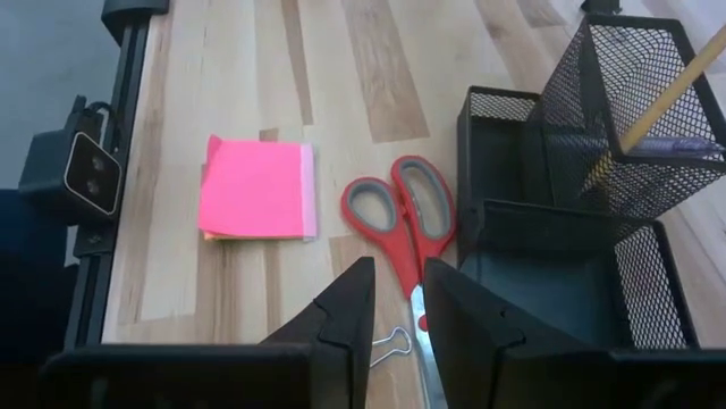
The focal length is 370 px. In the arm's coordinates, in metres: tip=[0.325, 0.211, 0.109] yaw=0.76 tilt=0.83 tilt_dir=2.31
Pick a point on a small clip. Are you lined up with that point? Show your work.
Small clip: pixel (389, 339)
Going straight down, the gripper lands at: (377, 332)
Offset right in the image ≈ 0.007 m
Offset up in the image ≈ -0.004 m
Image right, in the arm's axes = (cos(yaw), sin(yaw)) = (cos(0.76), sin(0.76)) = (0.725, 0.689)
Image up, in the arm's axes = (-sin(yaw), cos(yaw)) = (-0.689, 0.725)
Move = offset right * image right + offset up * image up = 0.007 * (0.725, 0.689) + (-0.004) * (-0.689, 0.725) = (0.008, 0.002) m
Target = tip + move = (0.325, 0.211) + (0.008, 0.002) = (0.333, 0.213) m
Length of the move = sqrt(0.008^2 + 0.002^2) = 0.008 m
Lined up (within 0.02 m)? 0.008 < 0.02, so yes
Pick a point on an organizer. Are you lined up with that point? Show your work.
Organizer: pixel (568, 216)
Going straight down, the gripper lands at: (377, 332)
Offset right in the image ≈ 0.112 m
Offset up in the image ≈ 0.059 m
Image right, in the arm's axes = (cos(yaw), sin(yaw)) = (cos(0.76), sin(0.76)) = (0.725, 0.689)
Image up, in the arm's axes = (-sin(yaw), cos(yaw)) = (-0.689, 0.725)
Move = offset right * image right + offset up * image up = 0.112 * (0.725, 0.689) + 0.059 * (-0.689, 0.725) = (0.041, 0.120) m
Target = tip + move = (0.325, 0.211) + (0.041, 0.120) = (0.366, 0.331) m
Length of the move = sqrt(0.041^2 + 0.120^2) = 0.127 m
Lined up (within 0.02 m)? 0.127 >= 0.02, so no
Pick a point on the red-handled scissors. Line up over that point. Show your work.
Red-handled scissors: pixel (404, 222)
Going straight down, the gripper lands at: (377, 332)
Offset right in the image ≈ 0.020 m
Offset up in the image ≈ 0.075 m
Image right, in the arm's axes = (cos(yaw), sin(yaw)) = (cos(0.76), sin(0.76)) = (0.725, 0.689)
Image up, in the arm's axes = (-sin(yaw), cos(yaw)) = (-0.689, 0.725)
Move = offset right * image right + offset up * image up = 0.020 * (0.725, 0.689) + 0.075 * (-0.689, 0.725) = (-0.037, 0.068) m
Target = tip + move = (0.325, 0.211) + (-0.037, 0.068) = (0.288, 0.279) m
Length of the move = sqrt((-0.037)^2 + 0.068^2) = 0.077 m
Already lined up (within 0.02 m)? 0.077 >= 0.02, so no
